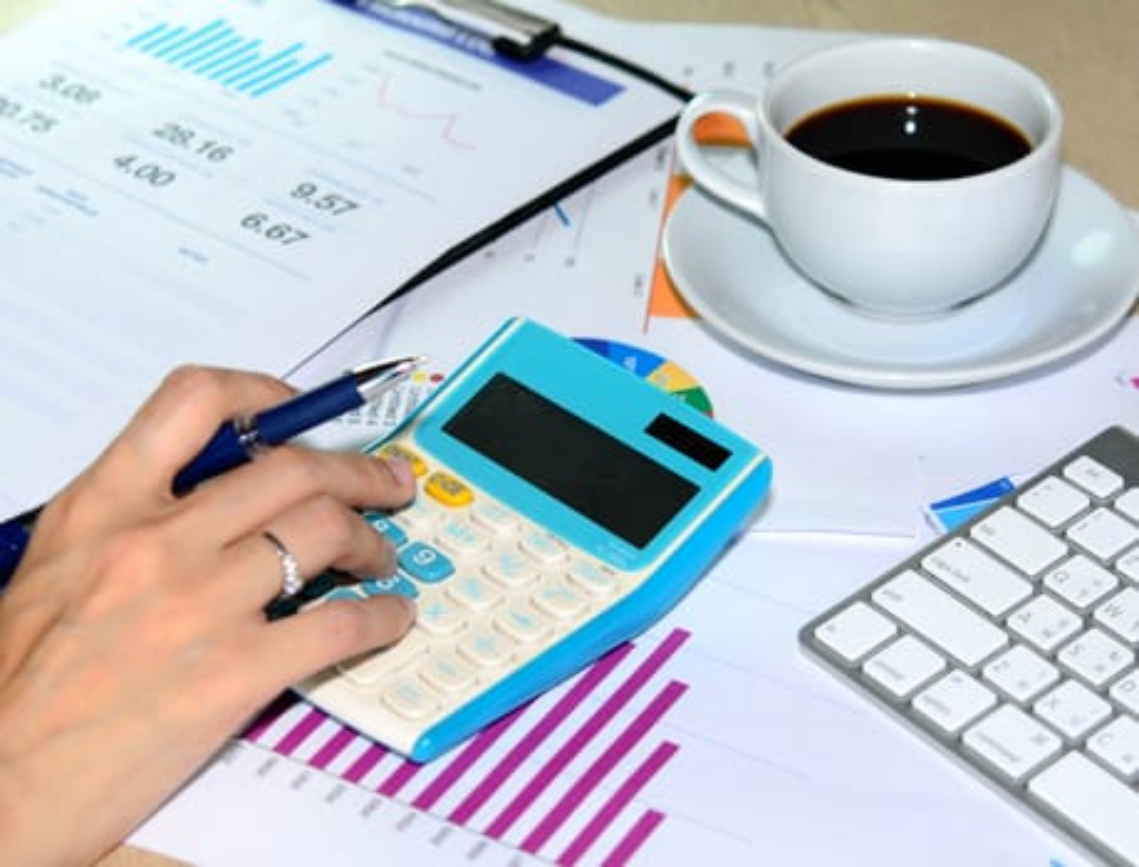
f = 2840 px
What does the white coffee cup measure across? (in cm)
8.6 cm

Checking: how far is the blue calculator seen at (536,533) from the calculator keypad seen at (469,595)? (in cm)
3.0 cm

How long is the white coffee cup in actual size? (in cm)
12.1 cm

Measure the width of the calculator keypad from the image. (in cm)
7.3 cm

